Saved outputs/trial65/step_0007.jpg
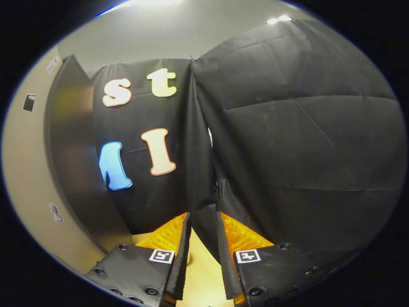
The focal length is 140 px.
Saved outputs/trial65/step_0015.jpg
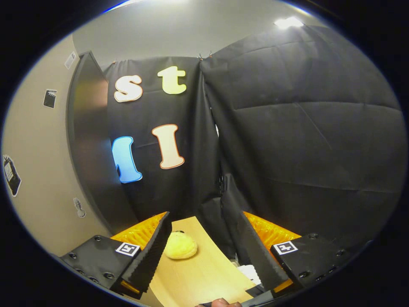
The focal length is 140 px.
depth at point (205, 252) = 493 millimeters.
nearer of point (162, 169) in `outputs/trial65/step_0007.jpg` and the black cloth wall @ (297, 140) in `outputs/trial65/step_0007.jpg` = The black cloth wall @ (297, 140) in `outputs/trial65/step_0007.jpg`.
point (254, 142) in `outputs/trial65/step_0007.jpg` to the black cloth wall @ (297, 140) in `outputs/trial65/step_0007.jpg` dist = 192 millimeters.
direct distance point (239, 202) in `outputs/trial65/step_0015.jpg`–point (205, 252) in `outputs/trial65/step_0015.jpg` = 427 millimeters.
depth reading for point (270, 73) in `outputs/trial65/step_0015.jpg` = 468 millimeters.
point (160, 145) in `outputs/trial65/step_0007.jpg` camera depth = 794 millimeters.
